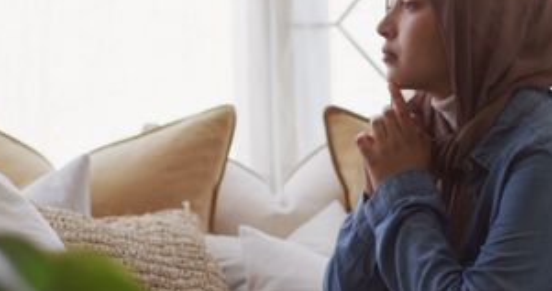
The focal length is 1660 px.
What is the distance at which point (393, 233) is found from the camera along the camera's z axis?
2.47 metres

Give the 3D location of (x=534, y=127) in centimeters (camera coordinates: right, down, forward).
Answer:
(39, -3, 248)

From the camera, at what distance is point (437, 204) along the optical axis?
248cm

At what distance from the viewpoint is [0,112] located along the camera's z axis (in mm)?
3360

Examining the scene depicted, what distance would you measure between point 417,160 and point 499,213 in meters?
0.18

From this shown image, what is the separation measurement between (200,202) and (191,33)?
1.73ft

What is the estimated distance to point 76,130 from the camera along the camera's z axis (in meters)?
3.47

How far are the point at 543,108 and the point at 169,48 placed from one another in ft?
4.02

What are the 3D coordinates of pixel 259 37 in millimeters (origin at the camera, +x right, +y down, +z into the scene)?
(-36, -236, 3647)

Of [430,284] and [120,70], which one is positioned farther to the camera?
[120,70]

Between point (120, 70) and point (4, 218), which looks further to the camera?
point (120, 70)

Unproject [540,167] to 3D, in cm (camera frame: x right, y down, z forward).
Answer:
(38, 3, 239)

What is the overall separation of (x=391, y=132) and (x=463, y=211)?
0.17 m

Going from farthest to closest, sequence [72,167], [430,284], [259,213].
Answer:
[259,213] > [72,167] > [430,284]

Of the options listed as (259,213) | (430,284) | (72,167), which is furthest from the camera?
(259,213)

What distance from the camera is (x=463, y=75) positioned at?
261cm

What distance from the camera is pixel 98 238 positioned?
8.84 feet

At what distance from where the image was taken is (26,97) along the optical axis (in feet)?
11.1

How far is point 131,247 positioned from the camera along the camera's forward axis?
272cm

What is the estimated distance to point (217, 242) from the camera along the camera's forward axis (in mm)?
3145

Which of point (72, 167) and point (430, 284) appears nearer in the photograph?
point (430, 284)

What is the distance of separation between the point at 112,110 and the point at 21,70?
8.9 inches

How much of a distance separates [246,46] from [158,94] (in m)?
0.23
